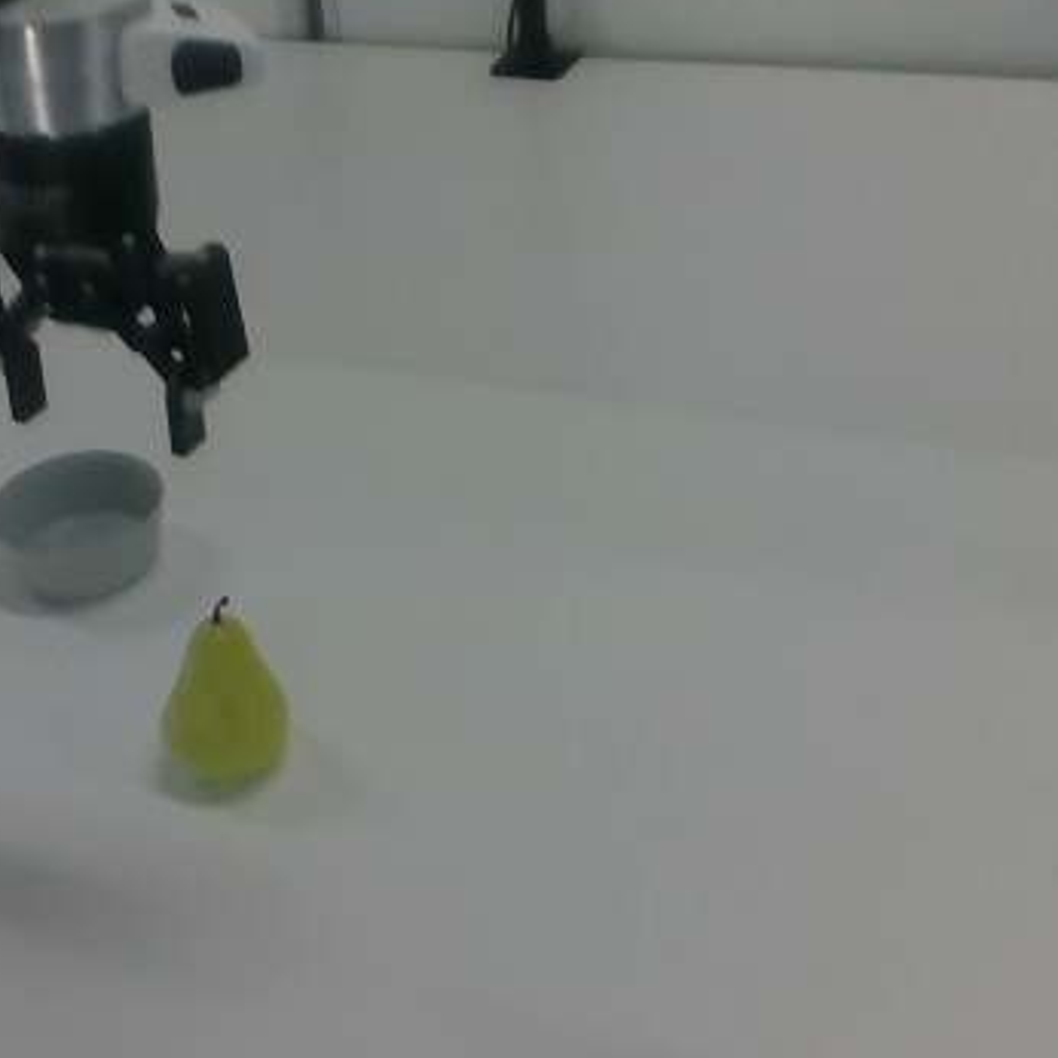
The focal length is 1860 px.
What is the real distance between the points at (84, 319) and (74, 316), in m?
0.005
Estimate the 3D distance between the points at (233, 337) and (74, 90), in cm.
13.9
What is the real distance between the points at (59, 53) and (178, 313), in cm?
14.7
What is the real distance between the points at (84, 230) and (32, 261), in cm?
5.7
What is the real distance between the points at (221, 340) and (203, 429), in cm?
4.7
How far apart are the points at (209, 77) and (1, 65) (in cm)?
9.0
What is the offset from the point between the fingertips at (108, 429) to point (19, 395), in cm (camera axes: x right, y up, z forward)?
-4.3, 1.6, 0.3
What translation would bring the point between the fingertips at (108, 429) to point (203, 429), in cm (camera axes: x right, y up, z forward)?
4.7, 0.0, -3.0
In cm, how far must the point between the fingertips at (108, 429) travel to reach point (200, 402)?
6.0
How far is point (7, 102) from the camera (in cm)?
77.0
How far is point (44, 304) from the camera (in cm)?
86.2
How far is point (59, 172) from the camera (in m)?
0.790
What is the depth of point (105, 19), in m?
0.759
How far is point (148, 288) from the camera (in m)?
0.830
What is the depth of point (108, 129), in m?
0.803
